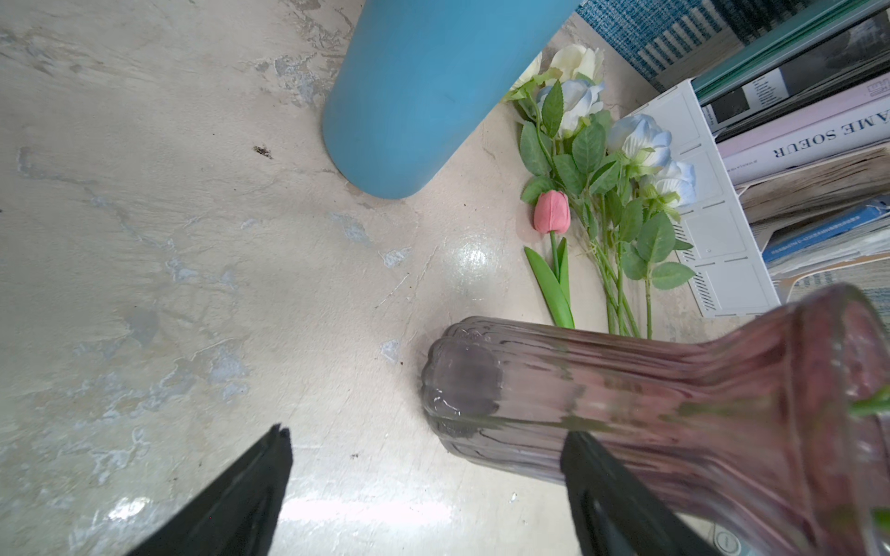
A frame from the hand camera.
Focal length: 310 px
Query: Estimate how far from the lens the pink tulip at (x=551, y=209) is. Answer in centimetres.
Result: 31.9 centimetres
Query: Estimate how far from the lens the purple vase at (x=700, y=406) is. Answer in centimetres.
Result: 10.5 centimetres
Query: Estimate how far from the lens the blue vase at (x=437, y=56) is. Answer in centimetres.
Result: 14.1 centimetres
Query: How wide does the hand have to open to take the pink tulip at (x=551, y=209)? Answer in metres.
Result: 0.034 metres
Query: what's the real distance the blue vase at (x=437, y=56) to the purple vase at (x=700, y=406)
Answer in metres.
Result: 0.164 metres
